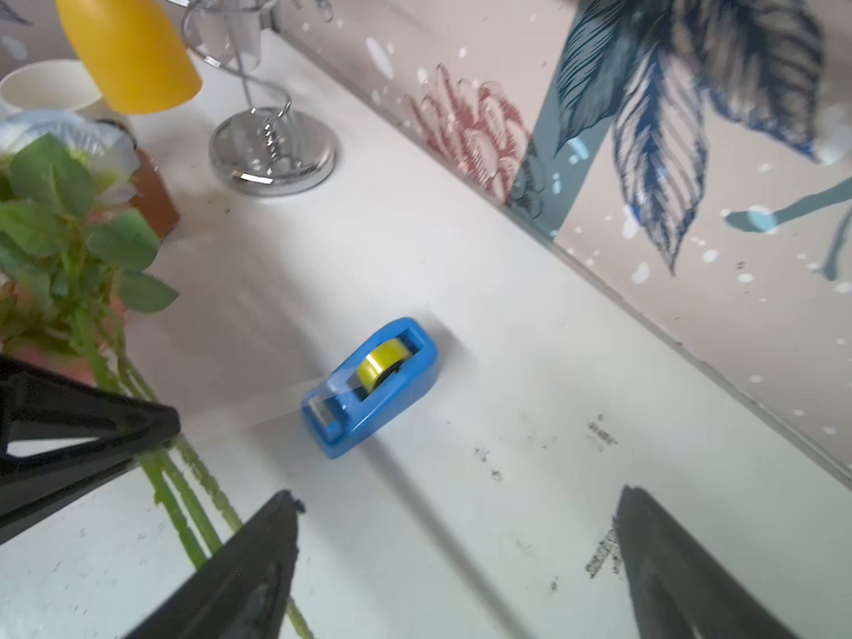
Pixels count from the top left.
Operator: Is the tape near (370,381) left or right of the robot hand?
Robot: left
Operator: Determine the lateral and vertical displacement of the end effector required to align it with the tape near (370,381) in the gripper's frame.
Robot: 76 mm left, 117 mm down
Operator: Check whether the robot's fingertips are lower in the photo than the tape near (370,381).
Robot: yes
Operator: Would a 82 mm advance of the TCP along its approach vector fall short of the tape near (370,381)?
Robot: yes
